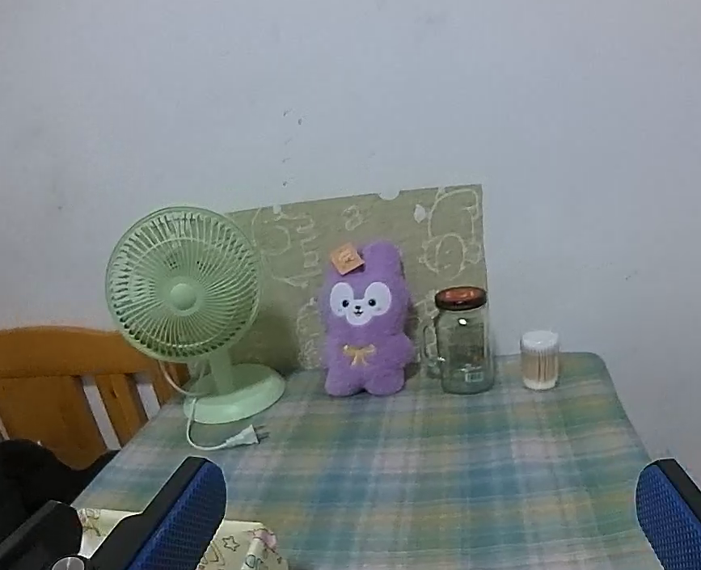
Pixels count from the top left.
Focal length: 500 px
Along the camera's viewing axis, the spot at (690, 148) is 618 millimetres out.
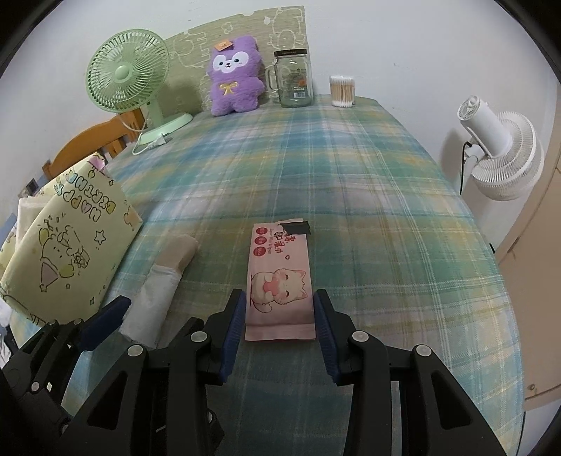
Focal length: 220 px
Along the camera's viewing axis, the spot at (378, 344) is 70 millimetres out.
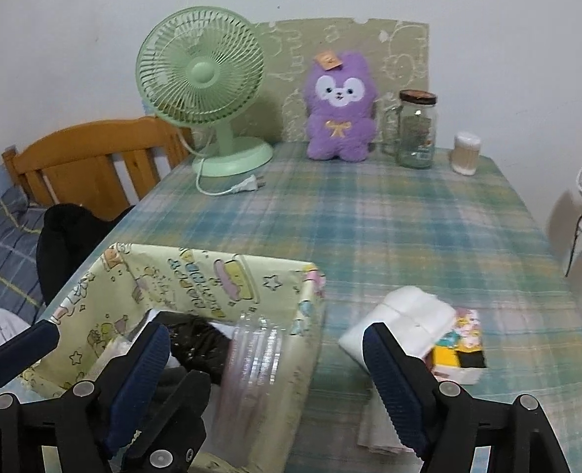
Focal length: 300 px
Along the camera's viewing axis, the spot at (438, 125) is 575 millimetres out.
